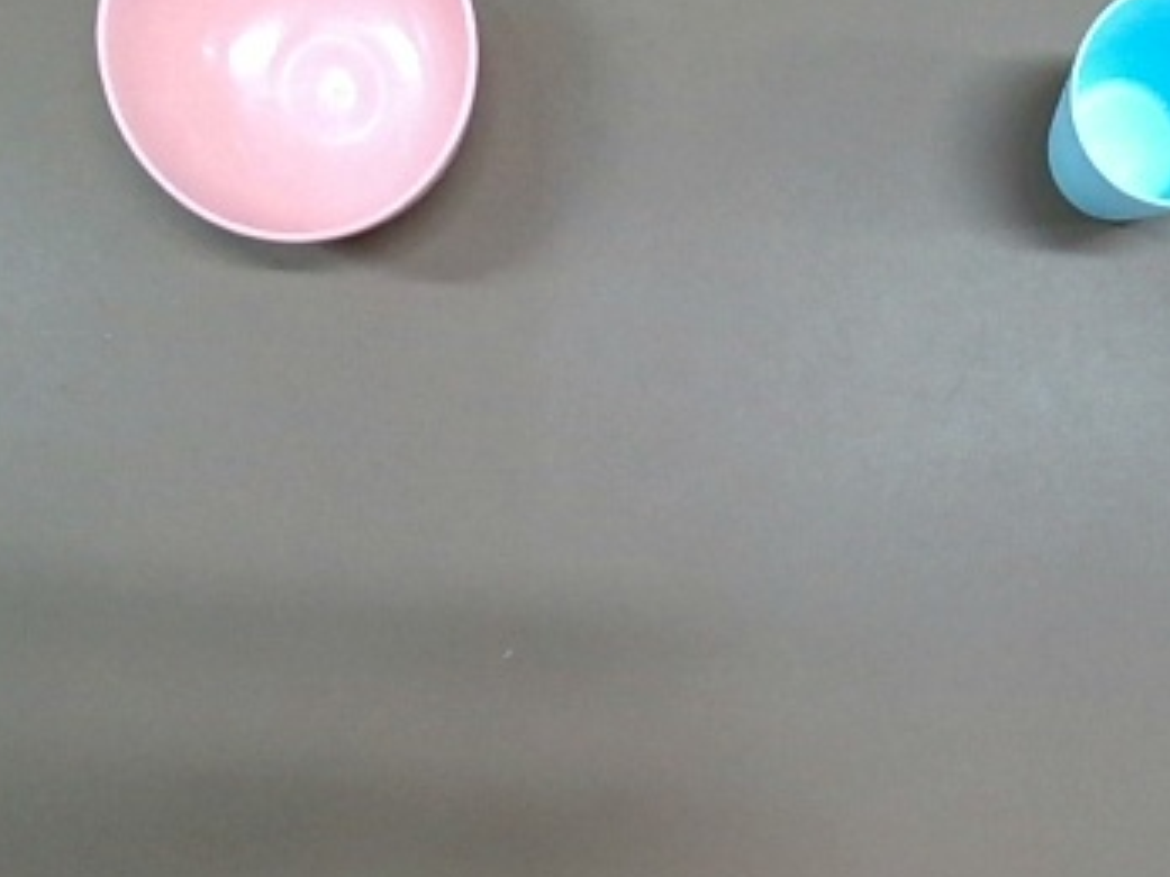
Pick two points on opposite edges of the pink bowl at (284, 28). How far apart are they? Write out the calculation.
Actual size ≈ 13.5 cm
Opposite edges: (99, 43), (477, 43)
Size in pixels = 477 − 99 = 378 px
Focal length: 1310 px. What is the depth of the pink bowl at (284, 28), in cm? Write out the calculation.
Depth = focal length × actual size / size in pixels = 1310 × 13.5 / 378 = 46.8 cm
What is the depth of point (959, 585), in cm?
54.0
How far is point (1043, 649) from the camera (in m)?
0.544
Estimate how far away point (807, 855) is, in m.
0.553
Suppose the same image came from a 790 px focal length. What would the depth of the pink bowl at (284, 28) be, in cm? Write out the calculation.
Depth = focal length × actual size / size in pixels = 790 × 13.5 / 378 = 28.2 cm
